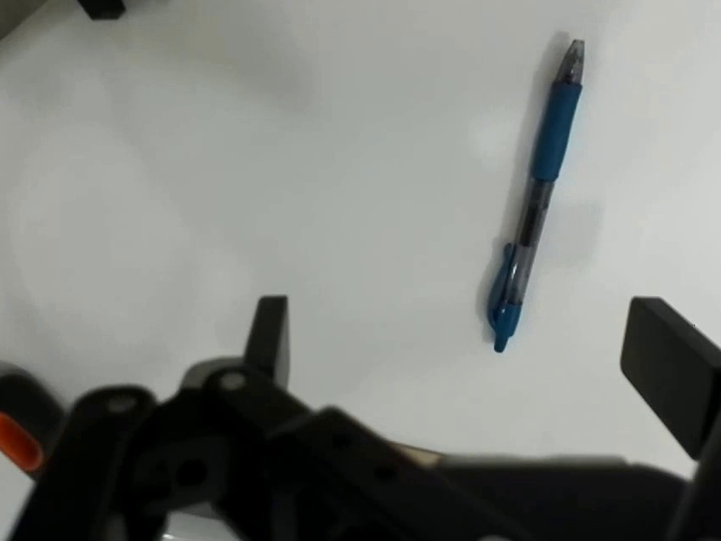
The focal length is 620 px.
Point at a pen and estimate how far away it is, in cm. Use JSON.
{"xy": [512, 280], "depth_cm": 27.8}
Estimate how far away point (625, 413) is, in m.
0.318
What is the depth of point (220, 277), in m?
0.294
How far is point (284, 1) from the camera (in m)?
0.238
